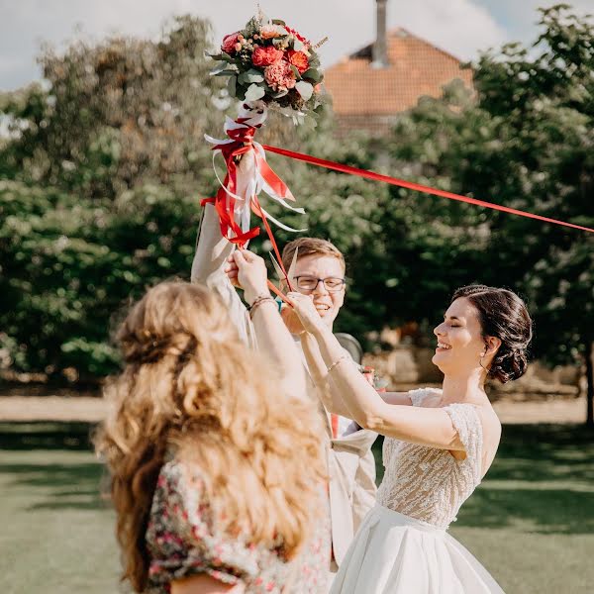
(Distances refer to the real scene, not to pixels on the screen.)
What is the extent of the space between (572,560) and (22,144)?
43.0 ft

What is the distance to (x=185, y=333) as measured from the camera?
2.00 metres

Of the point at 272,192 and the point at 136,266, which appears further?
the point at 136,266

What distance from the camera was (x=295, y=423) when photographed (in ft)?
6.72

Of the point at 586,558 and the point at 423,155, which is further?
the point at 423,155

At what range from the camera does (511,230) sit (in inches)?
555

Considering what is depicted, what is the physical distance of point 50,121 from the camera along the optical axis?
55.3ft

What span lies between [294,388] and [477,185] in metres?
12.6

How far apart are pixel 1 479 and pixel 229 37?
31.5 feet

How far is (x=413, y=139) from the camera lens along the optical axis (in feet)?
61.0

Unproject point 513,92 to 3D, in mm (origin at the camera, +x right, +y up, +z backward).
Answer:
(3124, 2953, -13086)

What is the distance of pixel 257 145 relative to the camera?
342 centimetres

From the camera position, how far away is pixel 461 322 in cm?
310

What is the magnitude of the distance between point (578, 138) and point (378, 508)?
10833mm

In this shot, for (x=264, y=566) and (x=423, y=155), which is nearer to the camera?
(x=264, y=566)

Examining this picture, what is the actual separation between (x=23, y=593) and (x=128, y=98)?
37.7ft

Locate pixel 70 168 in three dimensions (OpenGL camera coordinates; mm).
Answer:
(-4147, 2350, -16609)

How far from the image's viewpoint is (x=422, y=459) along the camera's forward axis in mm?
3059

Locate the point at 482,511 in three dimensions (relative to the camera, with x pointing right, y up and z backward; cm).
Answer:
(200, -231, -975)

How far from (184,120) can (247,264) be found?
46.7ft

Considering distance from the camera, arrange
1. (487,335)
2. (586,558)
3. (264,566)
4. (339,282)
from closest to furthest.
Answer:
(264,566) → (487,335) → (339,282) → (586,558)

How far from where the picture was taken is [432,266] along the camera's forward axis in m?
15.2

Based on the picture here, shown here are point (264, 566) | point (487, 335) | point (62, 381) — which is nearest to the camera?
point (264, 566)
